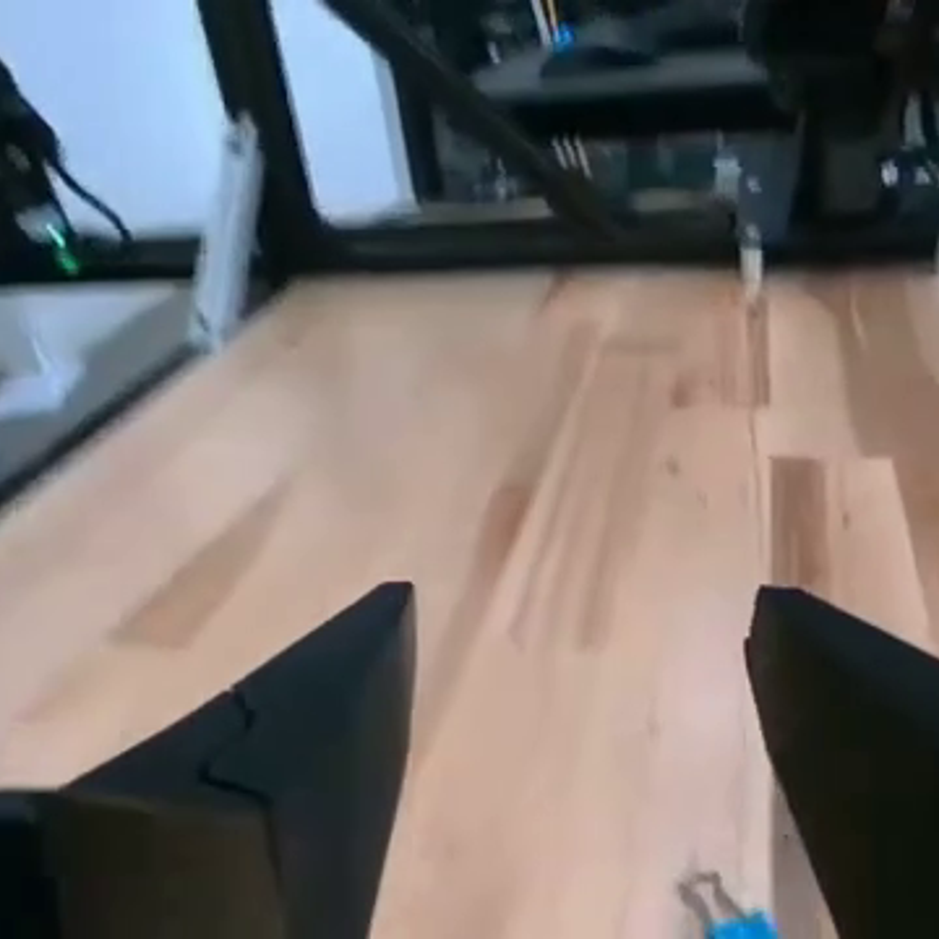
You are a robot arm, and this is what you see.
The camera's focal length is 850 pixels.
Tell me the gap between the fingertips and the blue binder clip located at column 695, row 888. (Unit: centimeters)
Around 11.1 cm.
